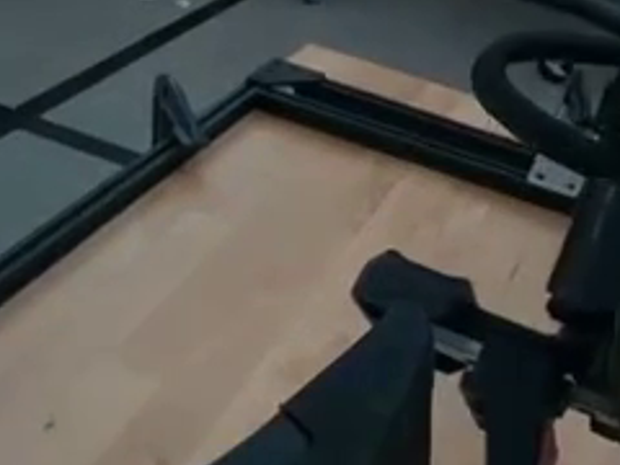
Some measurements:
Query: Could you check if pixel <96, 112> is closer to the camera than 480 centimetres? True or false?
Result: true
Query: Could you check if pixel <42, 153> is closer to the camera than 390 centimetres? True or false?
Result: true
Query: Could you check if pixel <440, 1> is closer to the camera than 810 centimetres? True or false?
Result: true
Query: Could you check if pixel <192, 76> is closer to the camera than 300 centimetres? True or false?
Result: true
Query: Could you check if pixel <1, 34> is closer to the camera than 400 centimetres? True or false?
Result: true
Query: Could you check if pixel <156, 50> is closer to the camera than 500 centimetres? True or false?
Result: true
